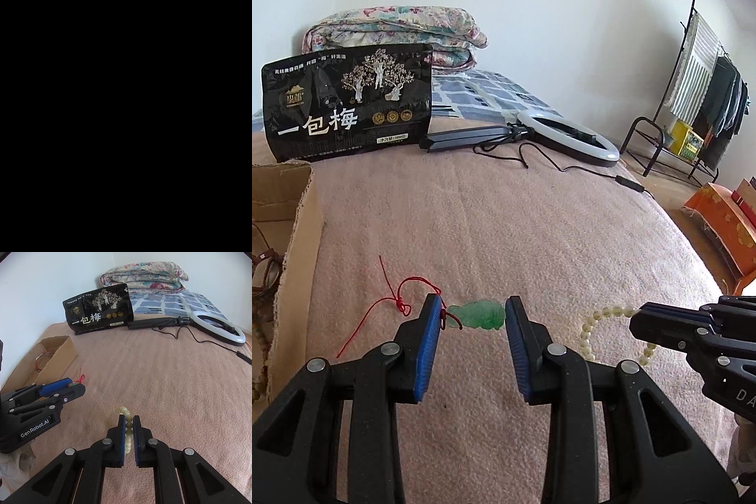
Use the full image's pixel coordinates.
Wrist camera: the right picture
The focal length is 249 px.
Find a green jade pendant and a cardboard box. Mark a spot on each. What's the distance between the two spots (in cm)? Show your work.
Green jade pendant: at (477, 314), depth ≈ 11.6 cm
Cardboard box: at (298, 242), depth ≈ 12.9 cm
Offset across the image ≈ 11.6 cm
Depth offset = 12.9 − 11.6 = 1.3 cm
Total distance = √(offset across the image² + depth offset²) = √(11.6² + 1.3²) = 11.7 cm
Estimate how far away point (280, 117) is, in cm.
21.6
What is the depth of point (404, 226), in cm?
22.7
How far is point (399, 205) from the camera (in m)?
0.25
